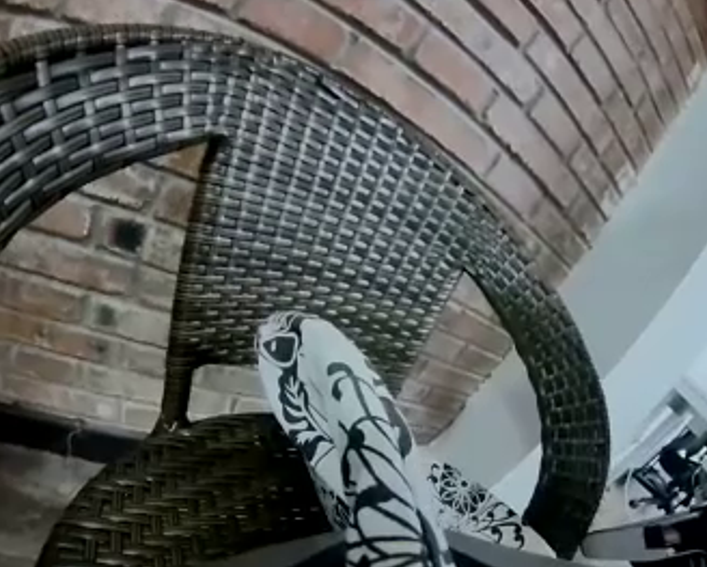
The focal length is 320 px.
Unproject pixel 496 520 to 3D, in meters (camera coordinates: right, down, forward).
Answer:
(0.126, 0.208, 0.220)

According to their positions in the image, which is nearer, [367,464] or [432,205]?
[367,464]

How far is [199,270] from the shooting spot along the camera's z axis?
23.8cm

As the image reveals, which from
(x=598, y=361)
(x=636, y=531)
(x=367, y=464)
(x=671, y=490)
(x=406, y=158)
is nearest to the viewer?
(x=367, y=464)

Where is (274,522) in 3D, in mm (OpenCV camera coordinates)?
(-66, 176, 202)

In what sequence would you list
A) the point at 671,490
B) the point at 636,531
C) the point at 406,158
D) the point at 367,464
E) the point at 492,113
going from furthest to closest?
the point at 671,490
the point at 492,113
the point at 406,158
the point at 636,531
the point at 367,464

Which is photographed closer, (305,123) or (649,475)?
(305,123)

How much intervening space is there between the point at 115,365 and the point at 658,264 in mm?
904

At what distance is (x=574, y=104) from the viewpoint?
438 mm

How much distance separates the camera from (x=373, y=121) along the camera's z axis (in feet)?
1.011

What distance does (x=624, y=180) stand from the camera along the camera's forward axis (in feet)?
1.718

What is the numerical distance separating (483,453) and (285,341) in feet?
2.190

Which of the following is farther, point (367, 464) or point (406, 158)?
point (406, 158)

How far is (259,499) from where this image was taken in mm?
215

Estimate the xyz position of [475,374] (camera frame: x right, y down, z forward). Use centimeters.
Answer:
(26.5, 19.1, 65.4)

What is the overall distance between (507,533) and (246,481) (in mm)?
232

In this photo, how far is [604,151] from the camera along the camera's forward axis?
48.7 cm

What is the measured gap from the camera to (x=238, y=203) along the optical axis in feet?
0.805

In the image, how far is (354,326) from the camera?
1.098ft

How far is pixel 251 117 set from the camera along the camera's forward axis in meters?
0.234

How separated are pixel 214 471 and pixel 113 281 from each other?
30.0cm

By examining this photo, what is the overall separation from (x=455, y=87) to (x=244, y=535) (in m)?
0.526

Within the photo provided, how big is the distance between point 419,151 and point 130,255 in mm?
357
